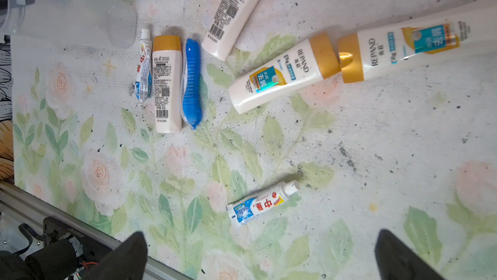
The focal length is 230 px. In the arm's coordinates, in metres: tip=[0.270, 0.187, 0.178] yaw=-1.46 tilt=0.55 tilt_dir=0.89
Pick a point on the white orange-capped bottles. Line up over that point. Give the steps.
White orange-capped bottles: pixel (278, 75)
Spot straight below the gripper: (322, 147)
Offset right in the image ≈ -0.042 m
Offset up in the image ≈ 0.072 m
Image right, in the arm's axes = (cos(yaw), sin(yaw)) = (cos(-1.46), sin(-1.46)) = (0.111, -0.994)
Image up, in the arm's axes = (-sin(yaw), cos(yaw)) = (0.994, 0.111)
Move = offset right × image right + offset up × image up = -0.042 × (0.111, -0.994) + 0.072 × (0.994, 0.111) = (0.067, 0.050) m
New position = tip + move = (0.270, 0.187) + (0.067, 0.050) = (0.337, 0.237) m
Length of the move = √(0.067² + 0.050²) = 0.084 m
Lined up already (within 0.02 m)? 0.084 ≥ 0.02, so no
